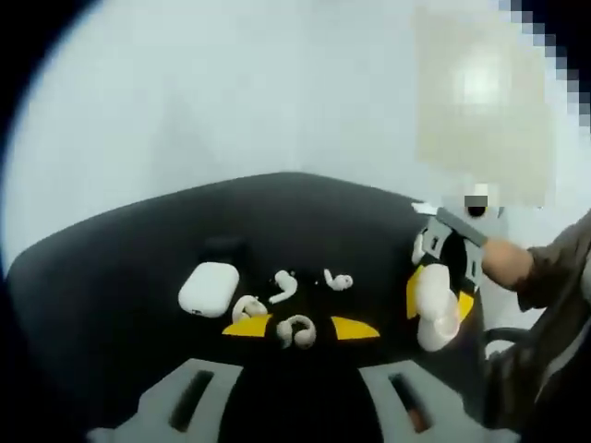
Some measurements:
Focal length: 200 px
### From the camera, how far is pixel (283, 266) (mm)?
The camera is 205 millimetres from pixel (283, 266).

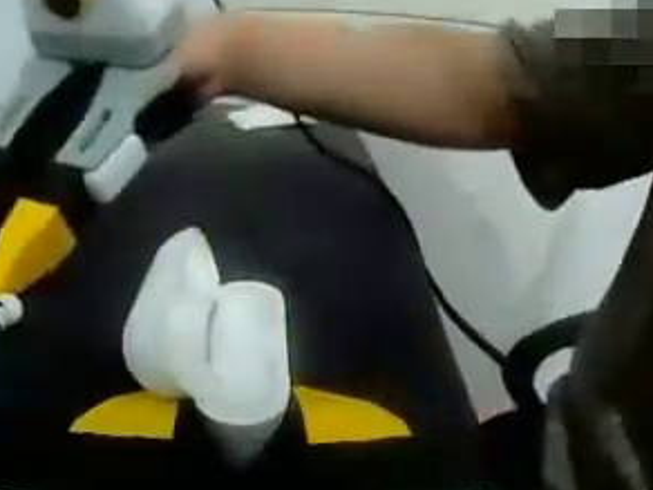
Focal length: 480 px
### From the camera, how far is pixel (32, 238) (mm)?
The camera is 156 millimetres from pixel (32, 238).

